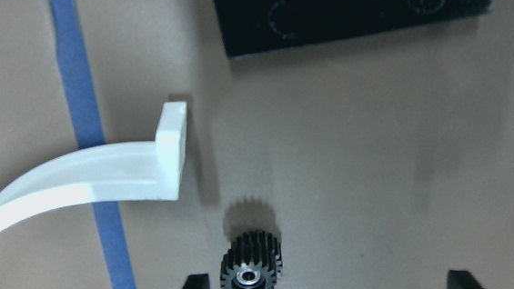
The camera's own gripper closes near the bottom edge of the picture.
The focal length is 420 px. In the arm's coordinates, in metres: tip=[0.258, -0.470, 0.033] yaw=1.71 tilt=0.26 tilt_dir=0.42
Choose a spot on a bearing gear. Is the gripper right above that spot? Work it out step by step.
Bearing gear: at (251, 265)
Going straight down, the gripper lands at: (317, 244)
Gap right in the image ≈ -0.029 m
Gap up in the image ≈ 0.004 m
Image right, in the arm's axes = (cos(yaw), sin(yaw)) = (cos(1.71), sin(1.71)) = (-0.139, 0.990)
Image up, in the arm's axes = (-sin(yaw), cos(yaw)) = (-0.990, -0.139)
Move = gap right × image right + gap up × image up = -0.029 × (-0.139, 0.990) + 0.004 × (-0.990, -0.139) = (0.000, -0.029) m
New position = tip + move = (0.258, -0.470) + (0.000, -0.029) = (0.258, -0.499) m
Length of the move = √(0.000² + (-0.029)²) = 0.029 m
Lined up (within 0.02 m)? 0.029 ≥ 0.02, so no
